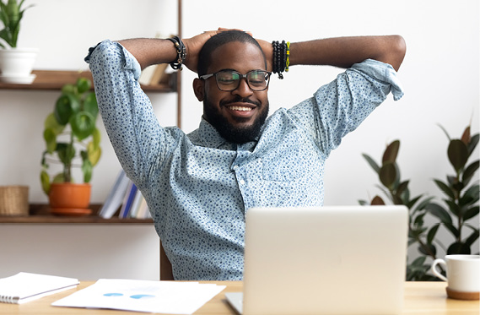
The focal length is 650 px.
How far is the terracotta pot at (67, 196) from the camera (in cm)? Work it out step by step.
Endpoints: (48, 197), (90, 197)
Actual span ≈ 17.5 cm
Apparent span = 90 − 48 = 42 px
Distance from the camera = focal length × actual span / apparent span = 650 × 17.5 / 42 = 270.8 cm
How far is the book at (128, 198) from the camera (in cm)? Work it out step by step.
Endpoints: (133, 183), (122, 218)
Actual span ≈ 15.3 cm
Apparent span = √((133 − 122)² + (218 − 183)²) = 37 px
Distance from the camera = focal length × actual span / apparent span = 650 × 15.3 / 37 = 268.8 cm
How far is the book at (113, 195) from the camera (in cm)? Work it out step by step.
Endpoints: (126, 175), (103, 218)
Actual span ≈ 20.5 cm
Apparent span = √((126 − 103)² + (218 − 175)²) = 49 px
Distance from the camera = focal length × actual span / apparent span = 650 × 20.5 / 49 = 271.9 cm
